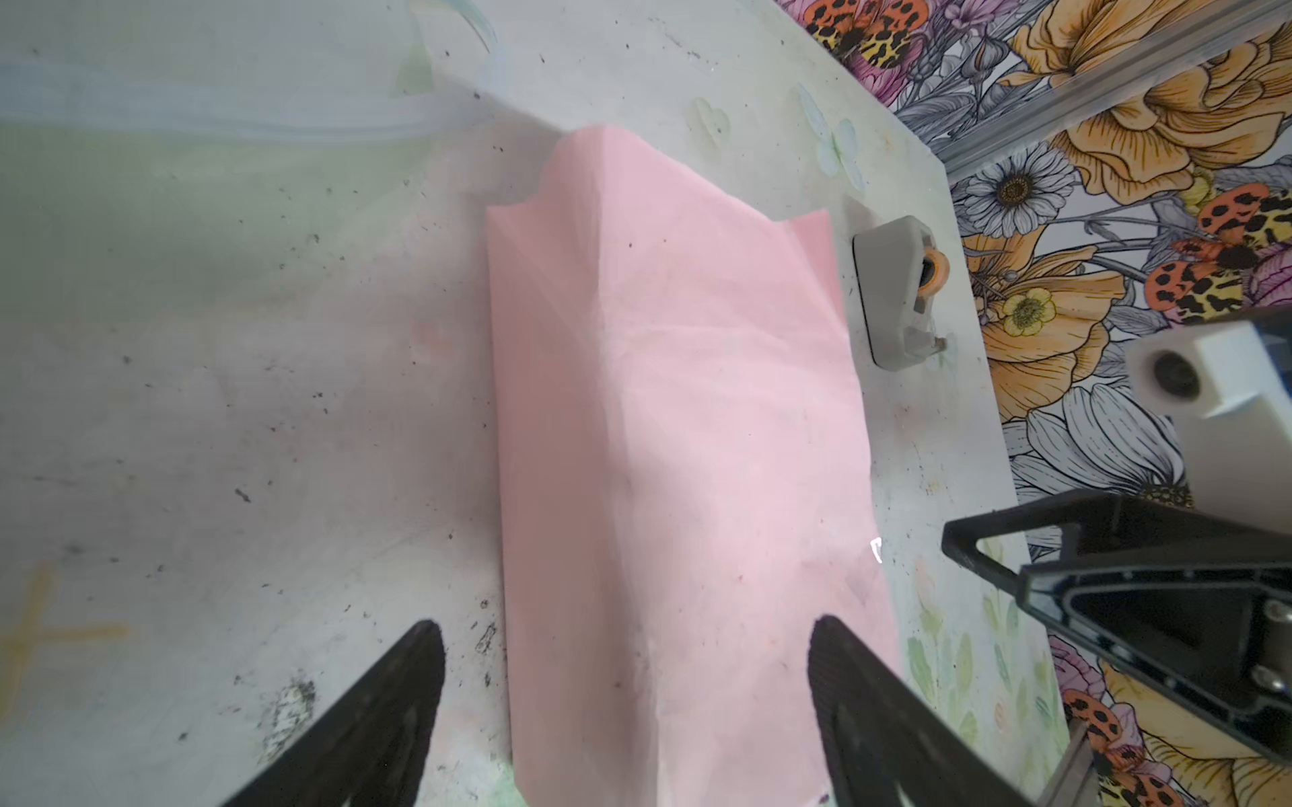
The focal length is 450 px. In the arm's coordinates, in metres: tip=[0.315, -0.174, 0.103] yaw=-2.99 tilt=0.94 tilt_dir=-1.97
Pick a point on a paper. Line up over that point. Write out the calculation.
Paper: at (684, 452)
Where the gripper would land: (474, 601)
Error right in the picture ≈ 0.032 m
Error up in the picture ≈ 0.044 m
Picture right, in the arm's axes = (cos(yaw), sin(yaw)) = (cos(-2.99), sin(-2.99)) = (-0.989, -0.151)
Picture up, in the arm's axes = (-sin(yaw), cos(yaw)) = (0.151, -0.989)
Move = error right × picture right + error up × picture up = 0.032 × (-0.989, -0.151) + 0.044 × (0.151, -0.989) = (-0.025, -0.048) m
New position = tip + move = (0.315, -0.174) + (-0.025, -0.048) = (0.290, -0.222) m
Length of the move = √((-0.025)² + (-0.048)²) = 0.054 m
Lined up to begin with (within 0.02 m)? 0.054 ≥ 0.02, so no
